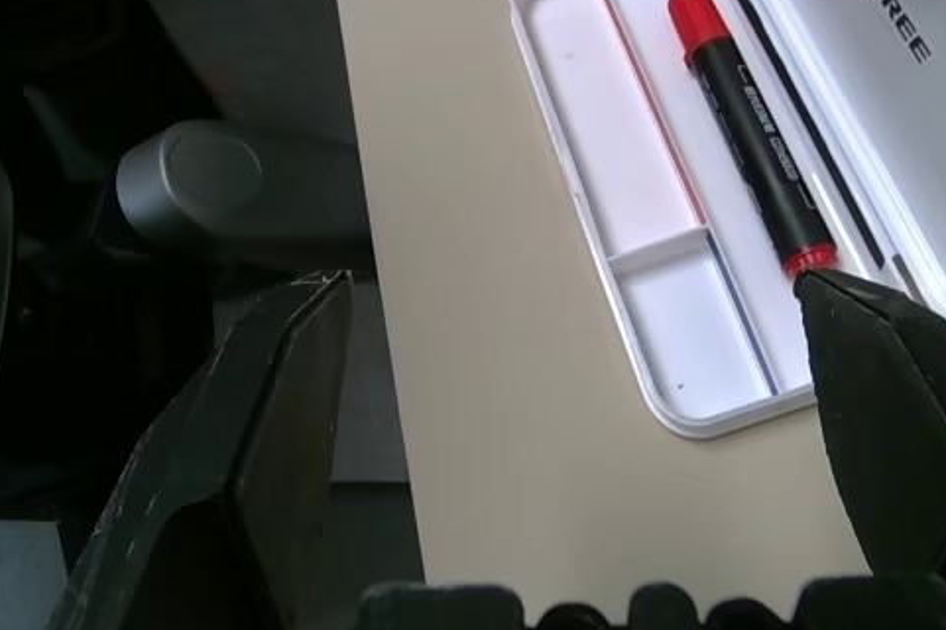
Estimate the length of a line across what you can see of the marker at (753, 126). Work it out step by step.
True size ≈ 1.7 cm
Endpoints: (728, 139), (772, 118)
Size in pixels = √((772 - 728)² + (139 - 118)²) = 49 px
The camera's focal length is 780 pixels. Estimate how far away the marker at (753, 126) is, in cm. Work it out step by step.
Depth = focal length × true size / size in pixels = 780 × 1.7 / 49 = 27.1 cm
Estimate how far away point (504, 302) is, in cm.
27.8
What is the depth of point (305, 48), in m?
1.356
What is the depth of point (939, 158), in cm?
22.1
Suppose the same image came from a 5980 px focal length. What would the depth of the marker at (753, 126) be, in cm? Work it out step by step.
Depth = focal length × true size / size in pixels = 5980 × 1.7 / 49 = 207.5 cm
